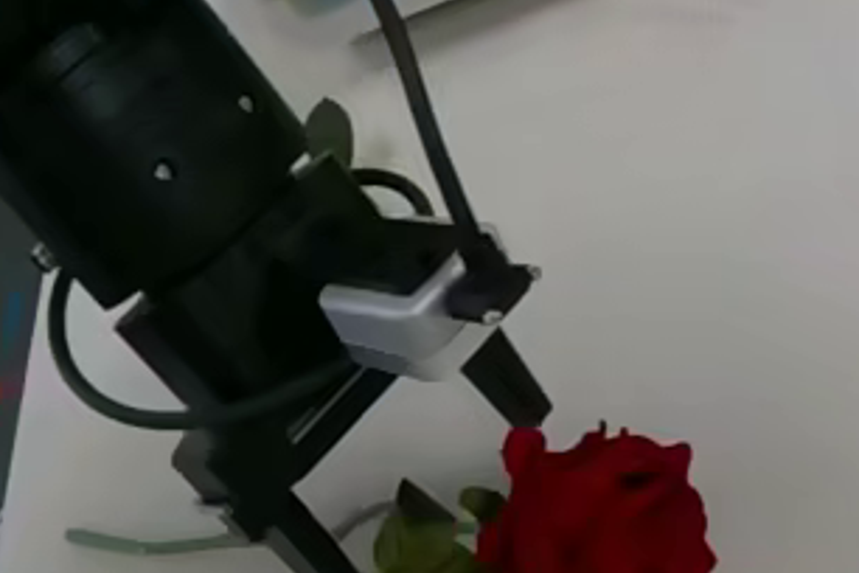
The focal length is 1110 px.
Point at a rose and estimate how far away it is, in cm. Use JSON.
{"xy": [593, 543], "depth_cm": 35.2}
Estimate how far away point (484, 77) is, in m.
0.602
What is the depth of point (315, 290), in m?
0.339
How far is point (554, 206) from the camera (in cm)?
52.7
